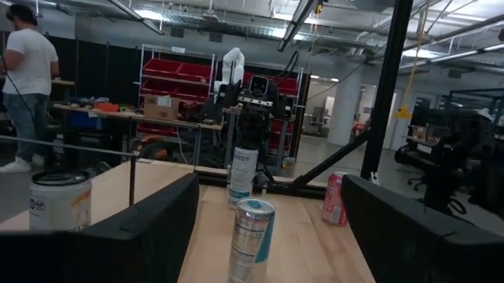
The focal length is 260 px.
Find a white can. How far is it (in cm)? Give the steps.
Pixel: (252, 235)
Edge pixels: (231, 238), (270, 243)
Size in pixels = √((270 - 231)² + (243 - 238)²) = 39 px
Actual size ≈ 5.2 cm
Distance = focal length × actual size / size in pixels = 260 × 5.2 / 39 = 34.7 cm
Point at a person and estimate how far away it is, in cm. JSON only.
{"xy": [28, 86], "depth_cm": 244.3}
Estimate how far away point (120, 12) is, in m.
4.61
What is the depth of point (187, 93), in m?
3.58
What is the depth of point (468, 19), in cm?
376.1
